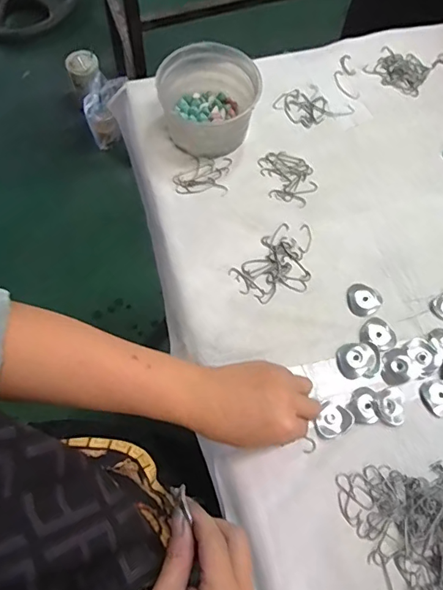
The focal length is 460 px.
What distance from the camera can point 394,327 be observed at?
0.494 m

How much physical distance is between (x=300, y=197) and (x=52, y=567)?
443 millimetres

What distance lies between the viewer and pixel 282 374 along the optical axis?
1.304ft

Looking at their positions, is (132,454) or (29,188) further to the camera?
(29,188)

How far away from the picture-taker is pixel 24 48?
5.564 ft

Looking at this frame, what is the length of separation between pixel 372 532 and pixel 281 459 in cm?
10.2

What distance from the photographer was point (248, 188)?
0.550 meters

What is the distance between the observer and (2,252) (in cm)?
147.7

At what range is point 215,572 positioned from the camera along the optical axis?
28.4cm

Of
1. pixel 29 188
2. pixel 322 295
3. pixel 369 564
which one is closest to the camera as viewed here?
pixel 369 564

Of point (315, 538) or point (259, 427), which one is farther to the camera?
point (315, 538)

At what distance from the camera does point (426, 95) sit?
624 millimetres

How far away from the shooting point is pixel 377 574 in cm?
40.2

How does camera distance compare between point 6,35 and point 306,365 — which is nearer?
point 306,365

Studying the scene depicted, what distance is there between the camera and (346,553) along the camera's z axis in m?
0.407

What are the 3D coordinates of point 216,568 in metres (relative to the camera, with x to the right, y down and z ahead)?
(-0.003, 0.175, 0.286)

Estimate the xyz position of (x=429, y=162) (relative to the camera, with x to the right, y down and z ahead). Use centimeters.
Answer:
(25.0, -15.8, 57.7)

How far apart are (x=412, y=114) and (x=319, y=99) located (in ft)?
0.392

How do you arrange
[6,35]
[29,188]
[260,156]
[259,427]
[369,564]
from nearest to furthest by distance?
[259,427] → [369,564] → [260,156] → [29,188] → [6,35]

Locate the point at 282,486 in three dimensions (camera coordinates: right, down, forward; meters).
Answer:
(0.057, 0.180, 0.425)

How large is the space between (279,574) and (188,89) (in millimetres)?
540

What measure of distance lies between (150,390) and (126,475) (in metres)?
0.112

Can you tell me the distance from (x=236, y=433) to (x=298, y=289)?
19.5cm
